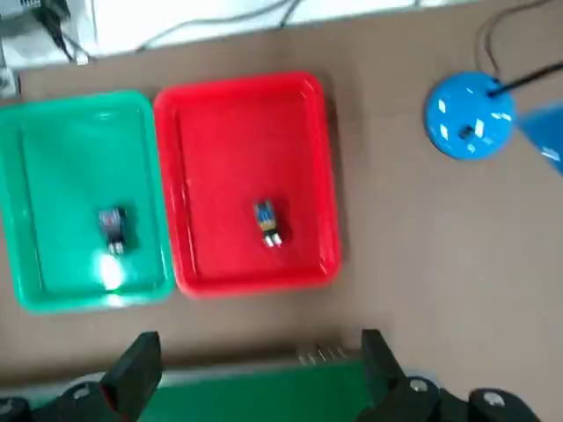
Question: How far must the end effector move forward until its tips are level with the trays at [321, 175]? Roughly is fine. Don't use digits.
Answer: Thirty-nine centimetres

Question: distance from camera to the conveyor? Roughly is fine. Don't use digits.
Answer: Fifty-one centimetres

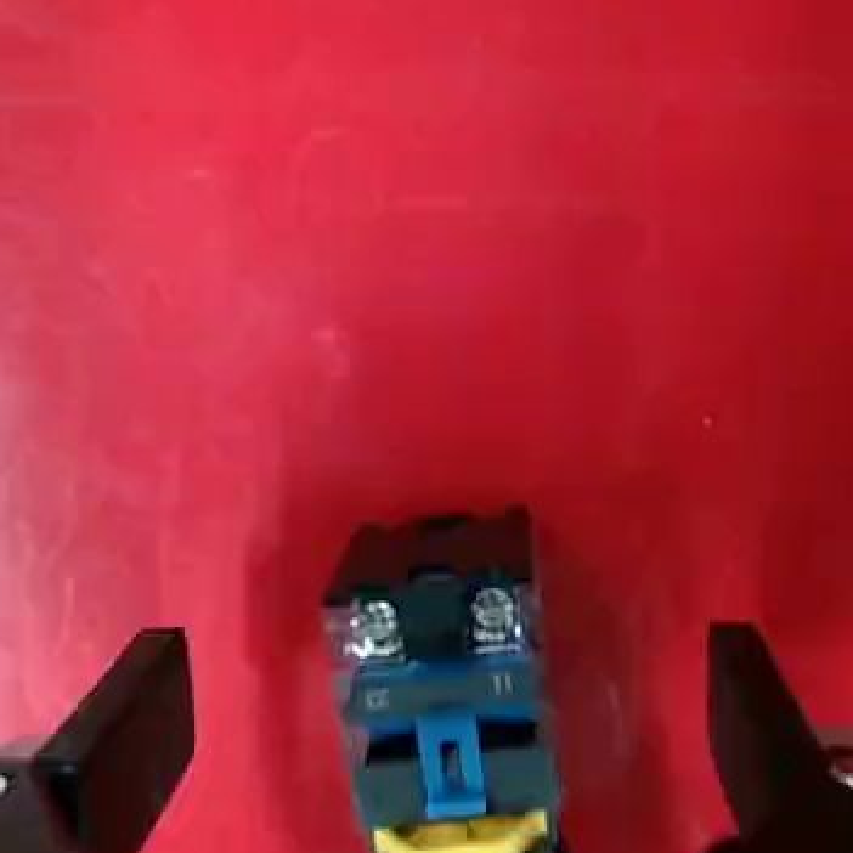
Question: How far must the end effector move forward until its tips are level with the red tray at [460, 88]? Roughly is fine. Don't use digits.
Answer: One centimetre

